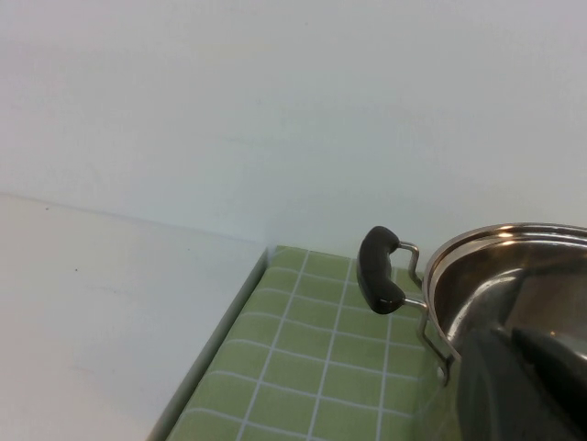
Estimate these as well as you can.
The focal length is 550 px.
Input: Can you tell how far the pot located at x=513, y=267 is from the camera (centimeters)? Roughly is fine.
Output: 45 centimeters
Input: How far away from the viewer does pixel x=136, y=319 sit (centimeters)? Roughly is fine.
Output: 57 centimeters
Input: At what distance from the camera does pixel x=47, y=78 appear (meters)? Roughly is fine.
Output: 0.66 meters
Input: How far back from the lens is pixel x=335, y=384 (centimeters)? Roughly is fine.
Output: 49 centimeters
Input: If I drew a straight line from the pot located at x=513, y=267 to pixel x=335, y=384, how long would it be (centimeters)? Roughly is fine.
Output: 18 centimeters
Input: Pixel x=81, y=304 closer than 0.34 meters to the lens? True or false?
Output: false
